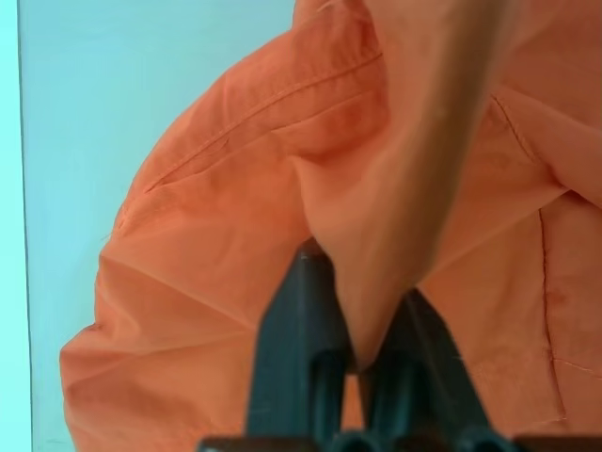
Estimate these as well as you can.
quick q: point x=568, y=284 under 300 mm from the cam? Yes.
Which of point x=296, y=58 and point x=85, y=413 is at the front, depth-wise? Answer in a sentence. From the camera's viewpoint, the closer of point x=296, y=58 and point x=85, y=413 is point x=296, y=58.
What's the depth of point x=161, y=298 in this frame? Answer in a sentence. From the look of it, point x=161, y=298 is 110 mm from the camera.
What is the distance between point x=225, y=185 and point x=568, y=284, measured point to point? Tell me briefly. As the crow flies, point x=225, y=185 to point x=568, y=284 is 107 mm.
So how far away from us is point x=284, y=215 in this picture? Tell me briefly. Point x=284, y=215 has a depth from the camera of 102 mm.
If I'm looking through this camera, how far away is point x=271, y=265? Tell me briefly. Looking through the camera, point x=271, y=265 is about 102 mm away.
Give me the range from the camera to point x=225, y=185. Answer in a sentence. From the viewpoint of this photo, point x=225, y=185 is 105 mm away.
